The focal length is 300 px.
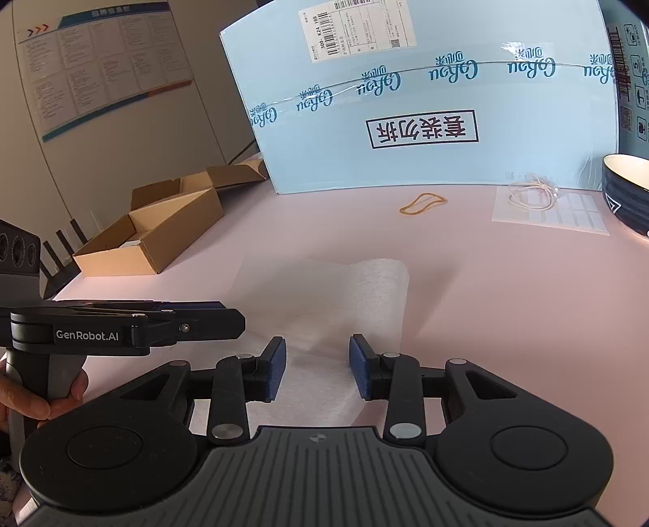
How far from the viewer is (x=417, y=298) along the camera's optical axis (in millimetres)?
187

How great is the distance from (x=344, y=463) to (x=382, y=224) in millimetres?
258

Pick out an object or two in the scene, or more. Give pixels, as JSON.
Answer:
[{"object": "shopping bag", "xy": [325, 300]}]

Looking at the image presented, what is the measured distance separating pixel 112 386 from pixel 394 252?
0.26 m

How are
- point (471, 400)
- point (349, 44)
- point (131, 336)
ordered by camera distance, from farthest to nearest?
point (349, 44) → point (131, 336) → point (471, 400)

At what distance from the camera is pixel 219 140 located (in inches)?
79.62

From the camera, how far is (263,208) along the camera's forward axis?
0.43m

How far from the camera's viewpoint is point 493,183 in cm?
28.8

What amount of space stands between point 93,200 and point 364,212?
1.57 m

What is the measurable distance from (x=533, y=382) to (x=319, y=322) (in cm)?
13.4

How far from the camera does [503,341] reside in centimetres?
13.7

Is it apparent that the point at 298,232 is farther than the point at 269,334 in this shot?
Yes

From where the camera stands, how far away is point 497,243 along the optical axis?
205 millimetres

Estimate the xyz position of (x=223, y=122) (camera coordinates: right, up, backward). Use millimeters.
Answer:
(-692, 1130, -2033)

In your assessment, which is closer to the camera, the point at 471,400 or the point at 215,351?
the point at 471,400

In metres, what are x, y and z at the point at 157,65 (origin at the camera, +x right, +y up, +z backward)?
(-1.025, 1.340, -1.437)

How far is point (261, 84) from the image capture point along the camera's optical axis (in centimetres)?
34.7

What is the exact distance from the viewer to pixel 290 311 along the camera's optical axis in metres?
0.21
